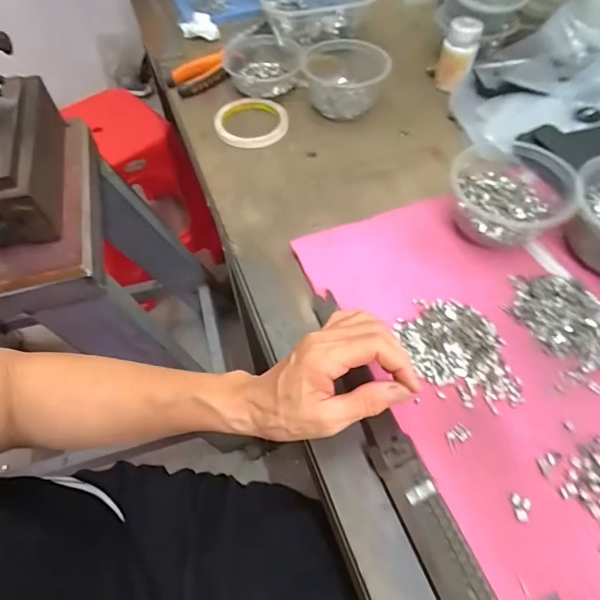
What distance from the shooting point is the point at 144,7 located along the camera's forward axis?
80.4 cm

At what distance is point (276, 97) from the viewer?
1.881 ft

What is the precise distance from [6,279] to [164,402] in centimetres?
29.5

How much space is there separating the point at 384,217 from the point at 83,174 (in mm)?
401

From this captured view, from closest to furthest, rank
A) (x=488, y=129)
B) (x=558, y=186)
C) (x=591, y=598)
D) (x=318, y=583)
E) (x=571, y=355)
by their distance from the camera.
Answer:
1. (x=591, y=598)
2. (x=571, y=355)
3. (x=318, y=583)
4. (x=558, y=186)
5. (x=488, y=129)

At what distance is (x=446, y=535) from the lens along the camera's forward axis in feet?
0.949

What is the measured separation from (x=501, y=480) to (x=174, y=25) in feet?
3.019

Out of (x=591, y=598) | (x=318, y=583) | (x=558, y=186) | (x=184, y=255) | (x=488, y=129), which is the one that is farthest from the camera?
(x=184, y=255)

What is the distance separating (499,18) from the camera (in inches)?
21.97

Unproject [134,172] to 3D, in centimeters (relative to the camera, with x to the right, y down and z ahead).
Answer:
(-38.1, -29.4, 93.7)

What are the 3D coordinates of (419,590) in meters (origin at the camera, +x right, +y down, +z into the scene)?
(0.081, 0.197, 0.293)

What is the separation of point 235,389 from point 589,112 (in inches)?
21.73

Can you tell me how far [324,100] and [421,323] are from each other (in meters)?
0.363

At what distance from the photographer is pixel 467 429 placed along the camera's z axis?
33.3 centimetres

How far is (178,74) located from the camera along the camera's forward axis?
595mm

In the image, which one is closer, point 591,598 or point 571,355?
point 591,598

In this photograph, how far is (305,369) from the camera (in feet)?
0.941

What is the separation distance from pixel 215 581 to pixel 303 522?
0.318 feet

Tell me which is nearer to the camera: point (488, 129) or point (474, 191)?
point (474, 191)

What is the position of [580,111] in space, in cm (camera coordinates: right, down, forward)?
(35.8, -24.2, 52.8)

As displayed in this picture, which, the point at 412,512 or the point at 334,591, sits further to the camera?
the point at 334,591

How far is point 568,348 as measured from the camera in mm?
367

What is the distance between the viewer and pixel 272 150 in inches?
20.44
